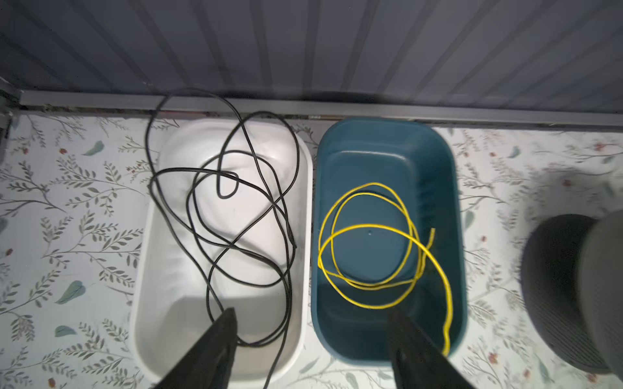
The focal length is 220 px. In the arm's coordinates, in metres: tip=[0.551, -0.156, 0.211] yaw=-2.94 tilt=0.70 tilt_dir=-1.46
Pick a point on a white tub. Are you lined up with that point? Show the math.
White tub: at (161, 303)
Going straight down, the gripper lands at: (300, 279)
Gap right in the picture ≈ -0.147 m
Gap up in the picture ≈ -0.022 m
Picture right, in the arm's axes = (cos(yaw), sin(yaw)) = (cos(-2.94), sin(-2.94)) = (-0.980, -0.200)
Picture up, in the arm's axes = (-sin(yaw), cos(yaw)) = (0.200, -0.980)
Move = gap right × picture right + gap up × picture up = -0.147 × (-0.980, -0.200) + (-0.022) × (0.200, -0.980) = (0.140, 0.051) m
New position = tip + move = (0.551, -0.156) + (0.140, 0.051) = (0.691, -0.105) m
Length of the move = √(0.140² + 0.051²) = 0.149 m
Lined up (within 0.02 m)? 0.149 ≥ 0.02, so no
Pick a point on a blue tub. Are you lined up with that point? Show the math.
Blue tub: at (452, 202)
Going straight down, the gripper lands at: (300, 279)
Gap right in the picture ≈ 0.176 m
Gap up in the picture ≈ 0.077 m
Picture right, in the arm's axes = (cos(yaw), sin(yaw)) = (cos(-2.94), sin(-2.94)) = (-0.980, -0.200)
Picture up, in the arm's axes = (-sin(yaw), cos(yaw)) = (0.200, -0.980)
Move = gap right × picture right + gap up × picture up = 0.176 × (-0.980, -0.200) + 0.077 × (0.200, -0.980) = (-0.157, -0.111) m
New position = tip + move = (0.551, -0.156) + (-0.157, -0.111) = (0.394, -0.267) m
Length of the move = √((-0.157)² + (-0.111)²) = 0.192 m
Lined up (within 0.02 m)? 0.192 ≥ 0.02, so no
